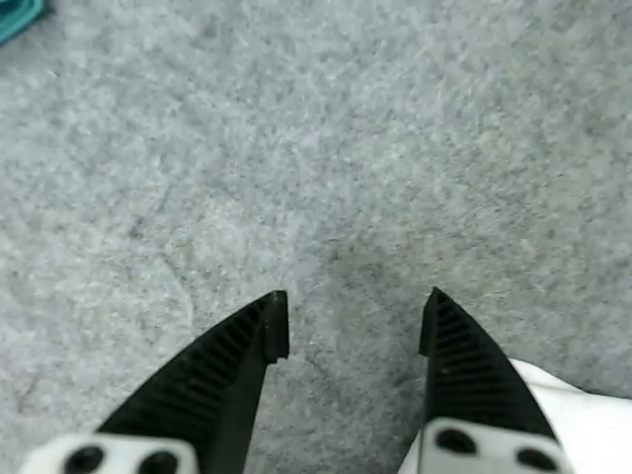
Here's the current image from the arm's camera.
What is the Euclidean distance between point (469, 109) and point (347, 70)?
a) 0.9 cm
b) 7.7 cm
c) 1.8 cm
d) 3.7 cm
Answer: d
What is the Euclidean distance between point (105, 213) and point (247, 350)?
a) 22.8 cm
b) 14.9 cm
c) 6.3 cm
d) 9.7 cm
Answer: c
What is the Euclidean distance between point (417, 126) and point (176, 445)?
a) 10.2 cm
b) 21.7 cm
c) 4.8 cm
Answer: a
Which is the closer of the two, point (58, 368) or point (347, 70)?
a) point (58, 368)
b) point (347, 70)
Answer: b
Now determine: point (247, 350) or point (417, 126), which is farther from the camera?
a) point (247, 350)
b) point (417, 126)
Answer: b
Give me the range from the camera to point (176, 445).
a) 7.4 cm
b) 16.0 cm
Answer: a
